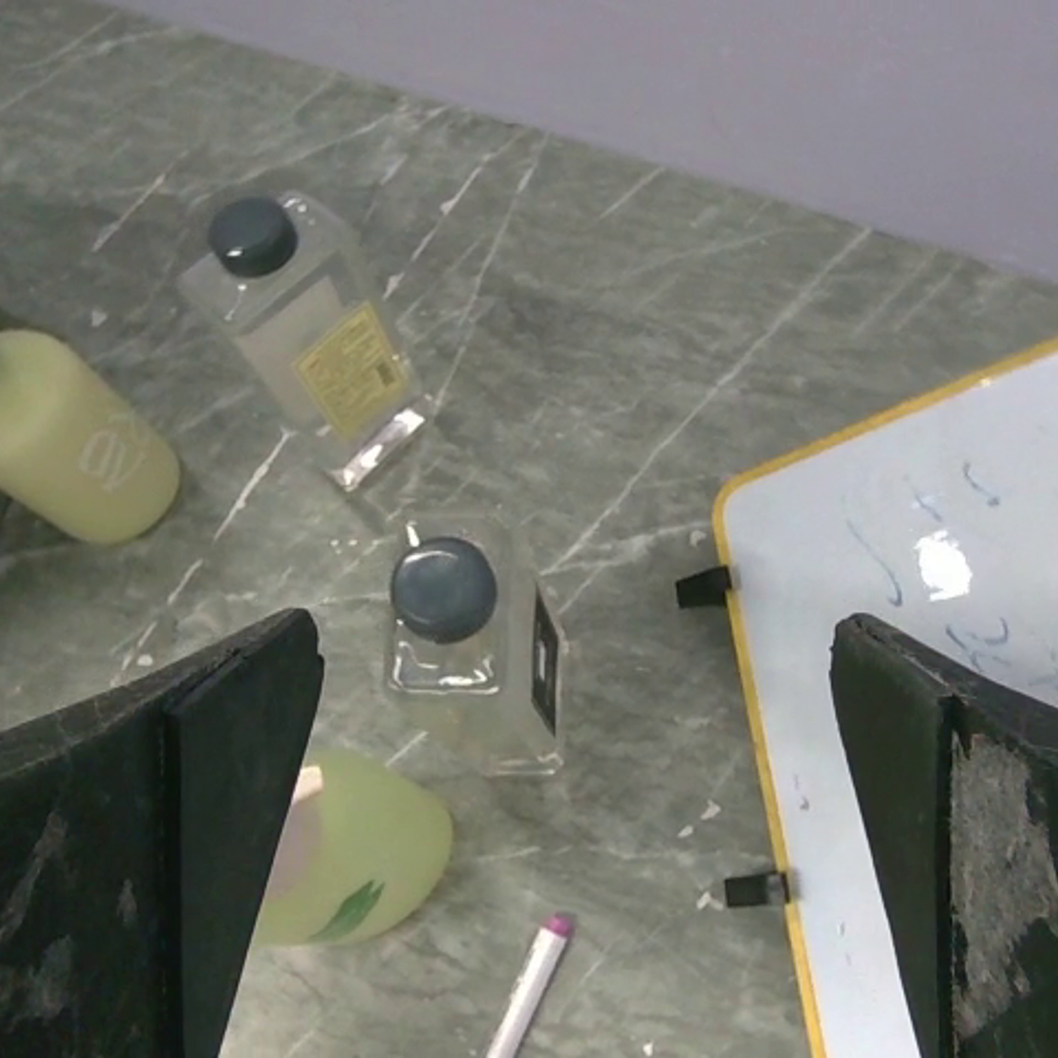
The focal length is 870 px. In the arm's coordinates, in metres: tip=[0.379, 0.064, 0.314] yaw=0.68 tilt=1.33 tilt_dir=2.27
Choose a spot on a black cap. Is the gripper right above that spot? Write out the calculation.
Black cap: pixel (250, 232)
Going straight down, the gripper lands at: (652, 827)
Gap right in the picture: about -0.160 m
Gap up in the picture: about 0.222 m
Picture right, in the arm's axes = (cos(yaw), sin(yaw)) = (cos(0.68), sin(0.68)) = (0.778, 0.629)
Picture up, in the arm's axes = (-sin(yaw), cos(yaw)) = (-0.629, 0.778)
Move = gap right * picture right + gap up * picture up = -0.160 * (0.778, 0.629) + 0.222 * (-0.629, 0.778) = (-0.264, 0.072) m
Goal = tip + move = (0.379, 0.064) + (-0.264, 0.072) = (0.115, 0.136) m
Length of the move = sqrt((-0.264)^2 + 0.072^2) = 0.274 m
Lined up (within 0.02 m)? 0.274 >= 0.02, so no
